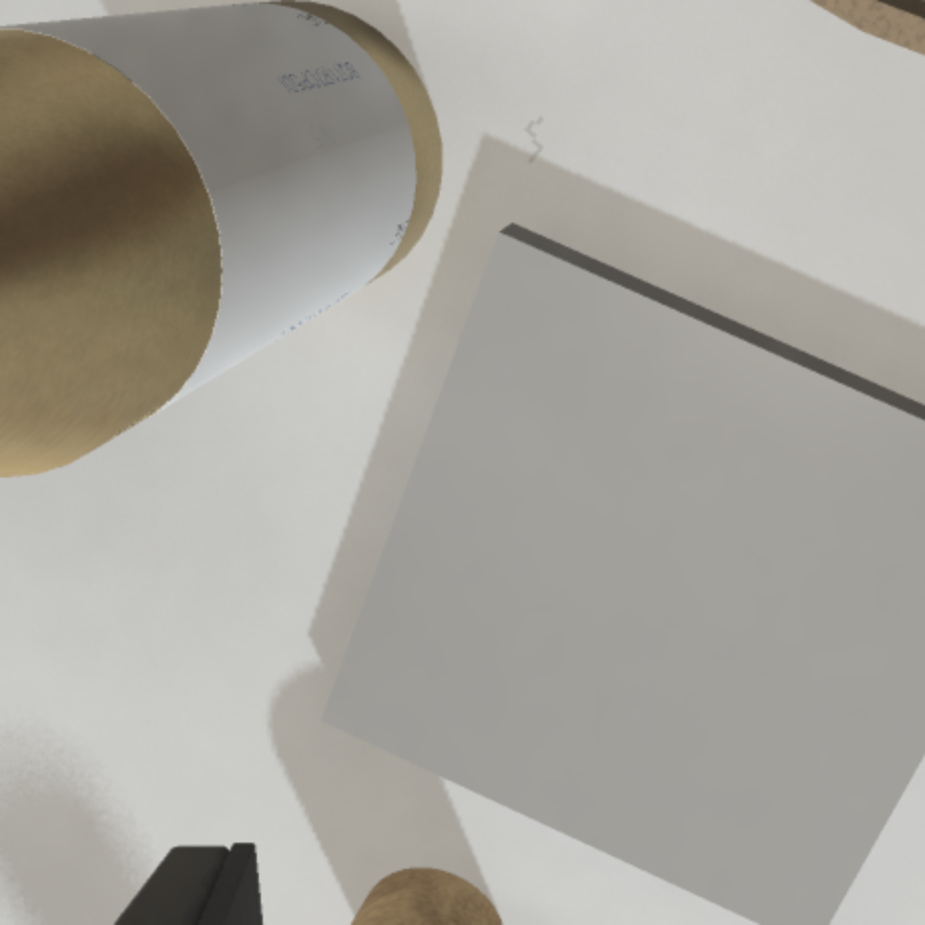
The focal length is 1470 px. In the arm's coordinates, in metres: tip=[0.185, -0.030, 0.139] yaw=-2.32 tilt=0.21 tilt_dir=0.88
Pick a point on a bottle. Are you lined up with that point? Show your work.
Bottle: at (79, 223)
Spot straight below the gripper: (777, 413)
Offset right in the picture ~ -0.068 m
Offset up in the picture ~ 0.051 m
Picture right, in the arm's axes = (cos(yaw), sin(yaw)) = (cos(-2.32), sin(-2.32)) = (-0.681, -0.732)
Picture up, in the arm's axes = (-sin(yaw), cos(yaw)) = (0.732, -0.681)
Move = offset right * picture right + offset up * picture up = -0.068 * (-0.681, -0.732) + 0.051 * (0.732, -0.681) = (0.084, 0.015) m
New position = tip + move = (0.185, -0.030) + (0.084, 0.015) = (0.269, -0.015) m
Length of the move = sqrt(0.084**2 + 0.015**2) = 0.085 m
Lined up (within 0.02 m)? 0.085 >= 0.02, so no
